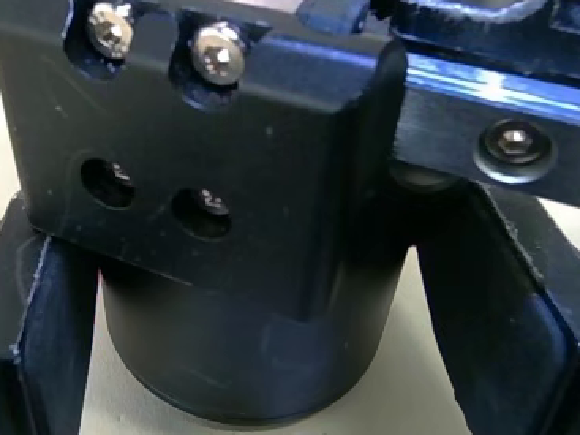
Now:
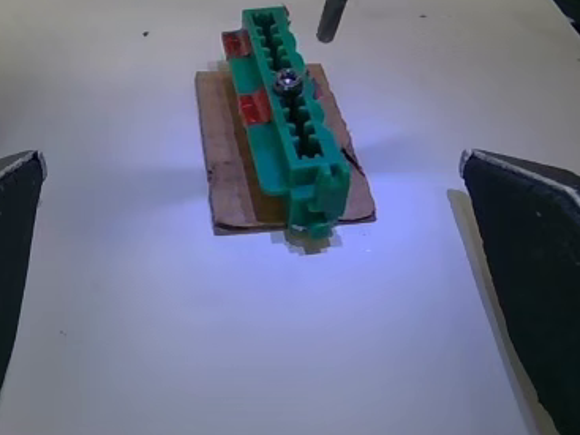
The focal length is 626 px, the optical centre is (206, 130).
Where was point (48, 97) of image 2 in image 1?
hidden
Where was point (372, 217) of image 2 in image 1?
out of view
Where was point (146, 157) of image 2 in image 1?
hidden
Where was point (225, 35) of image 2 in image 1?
out of view
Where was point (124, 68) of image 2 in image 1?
hidden
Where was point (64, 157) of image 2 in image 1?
hidden
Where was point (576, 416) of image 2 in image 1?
on the gripper
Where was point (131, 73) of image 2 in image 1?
hidden
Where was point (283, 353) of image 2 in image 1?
out of view
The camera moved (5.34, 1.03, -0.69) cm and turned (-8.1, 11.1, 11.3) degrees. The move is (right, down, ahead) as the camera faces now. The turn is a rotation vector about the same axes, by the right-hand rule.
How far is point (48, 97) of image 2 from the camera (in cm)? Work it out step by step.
In image 1: hidden, so can't triangulate
Estimated depth ~ 12.9 cm
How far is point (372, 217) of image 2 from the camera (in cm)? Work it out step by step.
In image 1: out of view, so can't triangulate
Estimated depth ~ 10.6 cm
